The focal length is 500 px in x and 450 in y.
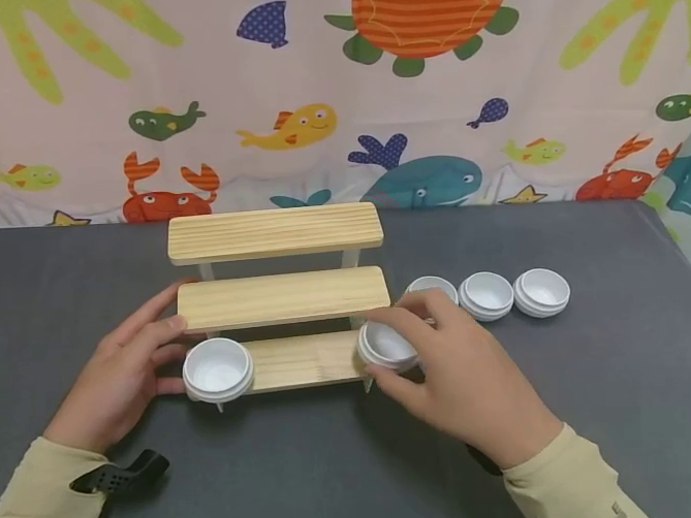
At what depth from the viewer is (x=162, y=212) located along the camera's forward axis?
0.664m

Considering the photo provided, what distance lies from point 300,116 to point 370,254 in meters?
0.212

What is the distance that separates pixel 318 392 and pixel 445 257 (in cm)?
26.3

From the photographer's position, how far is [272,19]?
0.467 m

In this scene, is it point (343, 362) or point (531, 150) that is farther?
point (531, 150)

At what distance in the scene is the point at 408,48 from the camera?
0.512 meters

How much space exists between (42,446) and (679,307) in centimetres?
69.8

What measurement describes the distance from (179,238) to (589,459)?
38.7 centimetres

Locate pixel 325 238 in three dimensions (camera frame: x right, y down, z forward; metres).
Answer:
(-0.018, -0.021, 0.469)

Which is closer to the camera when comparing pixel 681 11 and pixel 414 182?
pixel 681 11

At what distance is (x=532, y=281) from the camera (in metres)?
0.578

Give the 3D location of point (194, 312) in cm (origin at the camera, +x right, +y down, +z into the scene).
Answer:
(-14.0, 5.6, 46.2)

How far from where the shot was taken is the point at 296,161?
0.619m

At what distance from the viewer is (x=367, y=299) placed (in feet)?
1.556

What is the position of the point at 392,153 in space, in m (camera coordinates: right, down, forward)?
(0.058, -0.146, 0.625)

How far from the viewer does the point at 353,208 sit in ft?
1.625

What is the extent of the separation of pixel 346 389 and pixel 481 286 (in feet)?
0.661

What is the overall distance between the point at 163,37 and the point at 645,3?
0.470m

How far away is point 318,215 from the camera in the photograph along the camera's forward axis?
486 mm

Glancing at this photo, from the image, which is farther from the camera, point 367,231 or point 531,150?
point 531,150

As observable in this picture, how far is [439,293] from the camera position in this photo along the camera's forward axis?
416mm

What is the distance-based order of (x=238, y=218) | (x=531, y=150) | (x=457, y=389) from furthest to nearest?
(x=531, y=150)
(x=238, y=218)
(x=457, y=389)

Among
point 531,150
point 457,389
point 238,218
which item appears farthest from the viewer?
point 531,150
